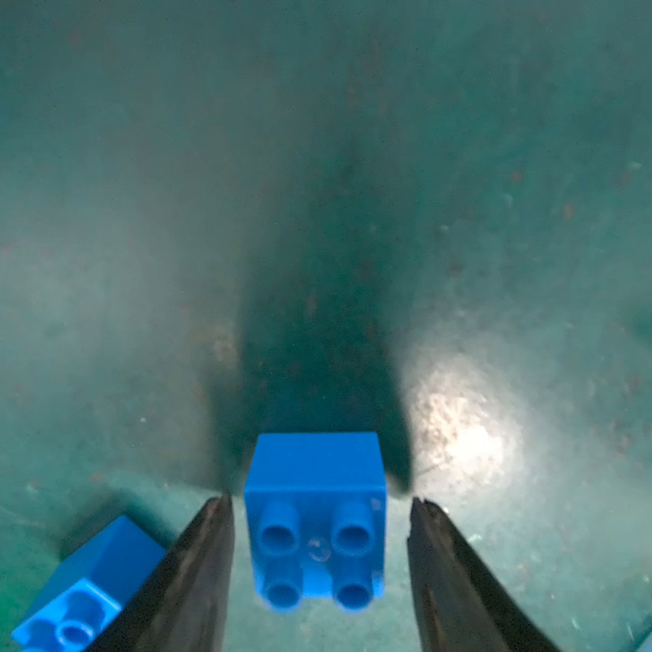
1. Give me the depth of the blue square lego brick seen at (315, 485). (Unit: metres) Just the number.
0.079
2. Could a parallel gripper set to 0.05m close around the blue square lego brick seen at (315, 485)?
yes
